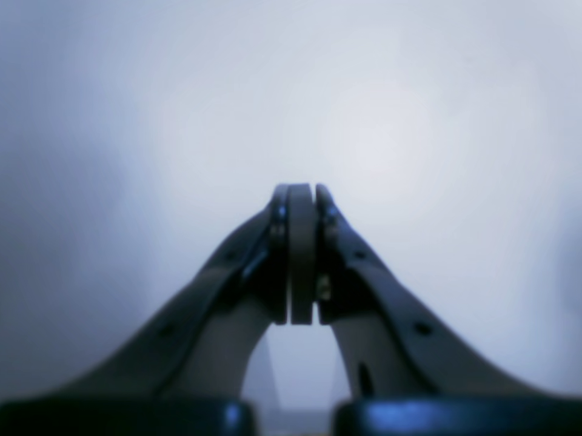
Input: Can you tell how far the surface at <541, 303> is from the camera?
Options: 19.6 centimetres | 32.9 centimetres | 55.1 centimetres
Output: 19.6 centimetres
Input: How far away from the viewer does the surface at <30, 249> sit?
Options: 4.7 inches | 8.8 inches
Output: 8.8 inches
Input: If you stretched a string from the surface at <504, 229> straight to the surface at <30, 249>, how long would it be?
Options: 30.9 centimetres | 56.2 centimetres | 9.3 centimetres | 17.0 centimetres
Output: 30.9 centimetres
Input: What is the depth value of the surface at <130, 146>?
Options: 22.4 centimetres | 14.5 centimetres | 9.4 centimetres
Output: 22.4 centimetres
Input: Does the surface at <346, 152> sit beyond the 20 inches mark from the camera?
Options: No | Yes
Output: No
